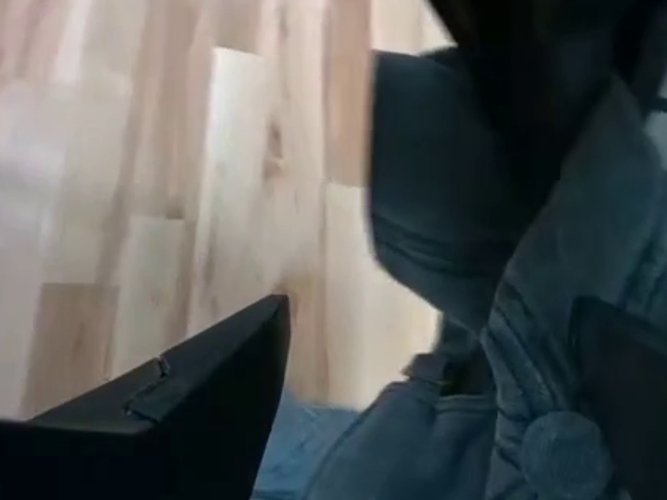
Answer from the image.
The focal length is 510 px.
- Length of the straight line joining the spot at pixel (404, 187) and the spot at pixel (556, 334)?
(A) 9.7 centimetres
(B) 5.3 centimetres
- B
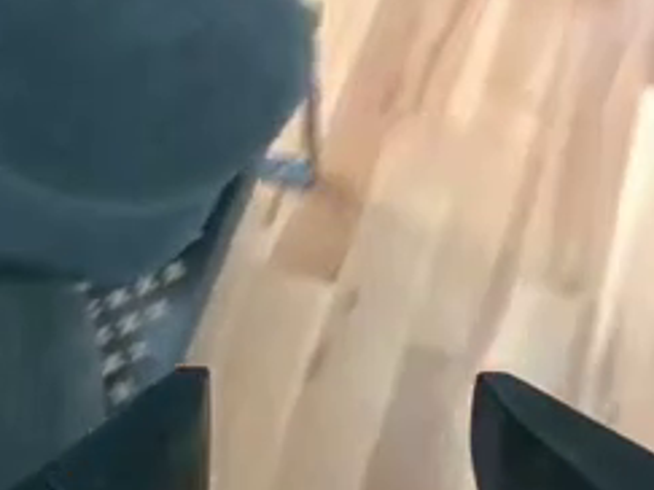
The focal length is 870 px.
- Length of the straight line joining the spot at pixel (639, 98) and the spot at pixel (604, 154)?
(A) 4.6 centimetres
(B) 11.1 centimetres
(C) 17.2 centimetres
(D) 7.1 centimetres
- A
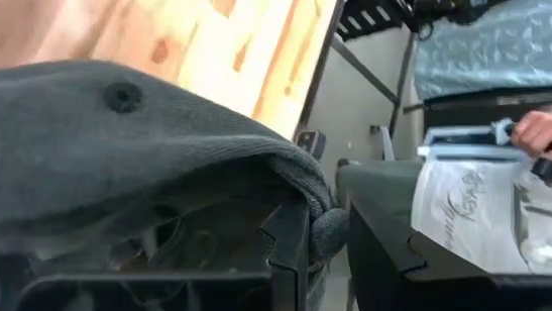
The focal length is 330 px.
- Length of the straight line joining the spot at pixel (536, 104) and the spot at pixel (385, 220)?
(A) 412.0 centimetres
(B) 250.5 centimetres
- B
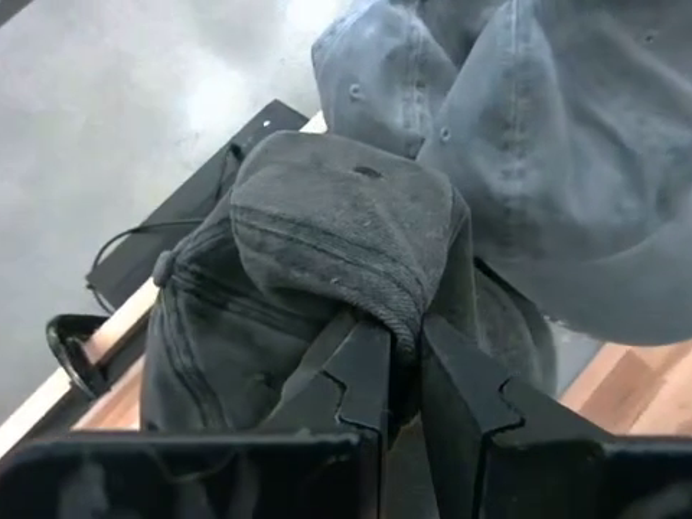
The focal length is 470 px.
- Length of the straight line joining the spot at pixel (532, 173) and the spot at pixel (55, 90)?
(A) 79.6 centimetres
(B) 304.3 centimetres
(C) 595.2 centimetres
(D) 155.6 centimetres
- D
